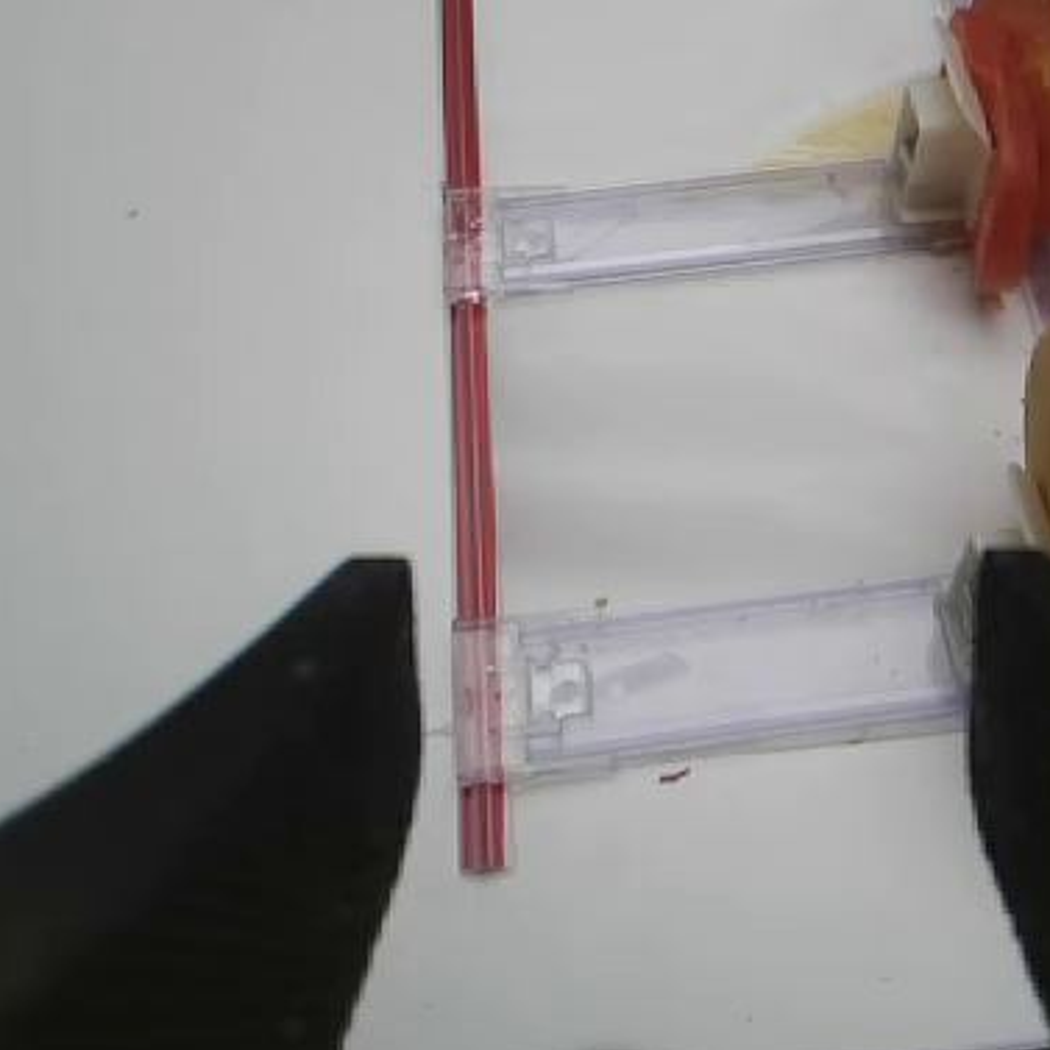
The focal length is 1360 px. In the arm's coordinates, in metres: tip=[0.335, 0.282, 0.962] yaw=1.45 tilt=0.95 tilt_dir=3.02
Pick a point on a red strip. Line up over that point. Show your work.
Red strip: pixel (477, 522)
Where the gripper would land: (689, 988)
Gap right in the picture ≈ -0.053 m
Gap up in the picture ≈ 0.110 m
Picture right, in the arm's axes = (cos(yaw), sin(yaw)) = (cos(1.45), sin(1.45)) = (0.121, 0.993)
Picture up, in the arm's axes = (-sin(yaw), cos(yaw)) = (-0.993, 0.121)
Move = gap right × picture right + gap up × picture up = -0.053 × (0.121, 0.993) + 0.110 × (-0.993, 0.121) = (-0.116, -0.039) m
Target = tip + move = (0.335, 0.282) + (-0.116, -0.039) = (0.219, 0.243) m
Distance to move = √((-0.116)² + (-0.039)²) = 0.122 m
Already lined up (within 0.02 m)? 0.122 ≥ 0.02, so no
